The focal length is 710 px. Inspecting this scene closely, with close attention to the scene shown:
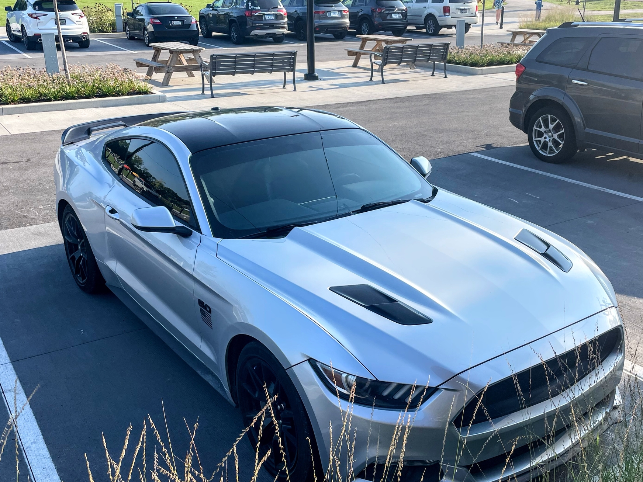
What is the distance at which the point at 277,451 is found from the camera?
12.2ft

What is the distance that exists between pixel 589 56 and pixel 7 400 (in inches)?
318

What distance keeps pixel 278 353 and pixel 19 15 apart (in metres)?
26.2

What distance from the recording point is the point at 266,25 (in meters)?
26.1

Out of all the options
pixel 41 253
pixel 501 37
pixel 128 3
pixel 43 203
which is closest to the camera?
pixel 41 253

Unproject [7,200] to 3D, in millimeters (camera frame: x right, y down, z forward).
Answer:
(-3806, -491, 8952)

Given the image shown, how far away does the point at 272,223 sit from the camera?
4.41 m

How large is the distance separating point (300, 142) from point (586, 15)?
1415 inches

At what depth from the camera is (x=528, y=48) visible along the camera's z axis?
22.7 meters

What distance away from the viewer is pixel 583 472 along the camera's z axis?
122 inches

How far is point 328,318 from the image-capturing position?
339 cm

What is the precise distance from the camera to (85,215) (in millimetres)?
5833

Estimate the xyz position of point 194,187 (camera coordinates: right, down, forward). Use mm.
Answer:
(-800, -341, 4576)

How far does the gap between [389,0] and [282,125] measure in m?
25.7

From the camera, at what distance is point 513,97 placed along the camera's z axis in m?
10.5

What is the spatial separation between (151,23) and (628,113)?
1994cm

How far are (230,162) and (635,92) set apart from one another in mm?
6149

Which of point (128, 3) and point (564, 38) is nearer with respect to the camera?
point (564, 38)

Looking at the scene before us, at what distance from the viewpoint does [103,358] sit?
516cm

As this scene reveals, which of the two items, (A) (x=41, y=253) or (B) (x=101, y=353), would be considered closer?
(B) (x=101, y=353)

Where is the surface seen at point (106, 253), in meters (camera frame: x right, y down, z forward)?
(-1.65, 0.09, 5.60)

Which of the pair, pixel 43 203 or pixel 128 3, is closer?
pixel 43 203

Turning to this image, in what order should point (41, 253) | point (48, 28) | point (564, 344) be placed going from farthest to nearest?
1. point (48, 28)
2. point (41, 253)
3. point (564, 344)
